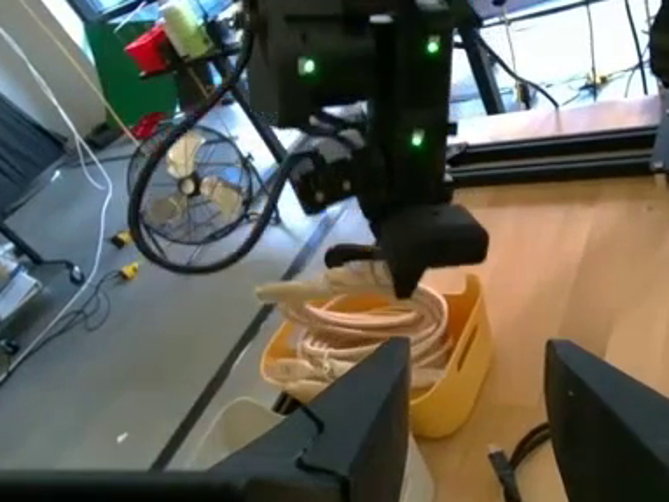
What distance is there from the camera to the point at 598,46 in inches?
101.11

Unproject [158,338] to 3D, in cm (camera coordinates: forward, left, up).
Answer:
(252.4, 73.2, -37.2)

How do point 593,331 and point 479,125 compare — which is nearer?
point 593,331

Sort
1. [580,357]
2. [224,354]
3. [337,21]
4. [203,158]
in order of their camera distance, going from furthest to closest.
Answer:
[203,158] → [224,354] → [337,21] → [580,357]

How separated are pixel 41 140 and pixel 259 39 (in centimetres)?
530.9

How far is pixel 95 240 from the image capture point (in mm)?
3713

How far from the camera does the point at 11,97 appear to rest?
4.87 meters

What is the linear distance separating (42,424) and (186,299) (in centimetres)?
72.4

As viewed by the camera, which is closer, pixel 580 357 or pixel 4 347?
pixel 580 357

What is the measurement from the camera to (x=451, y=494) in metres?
0.44

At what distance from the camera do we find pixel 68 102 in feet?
16.65

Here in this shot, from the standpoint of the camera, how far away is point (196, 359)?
2.27 m

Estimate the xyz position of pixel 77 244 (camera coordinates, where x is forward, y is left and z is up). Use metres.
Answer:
(3.819, 1.581, 0.040)

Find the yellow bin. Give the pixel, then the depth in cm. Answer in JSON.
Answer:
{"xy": [444, 364], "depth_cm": 46.8}

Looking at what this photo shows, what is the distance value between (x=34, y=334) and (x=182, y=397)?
4.549 ft

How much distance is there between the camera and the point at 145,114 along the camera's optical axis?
4.88 meters

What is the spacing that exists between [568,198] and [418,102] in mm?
370

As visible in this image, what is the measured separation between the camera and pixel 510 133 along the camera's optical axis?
0.78 m
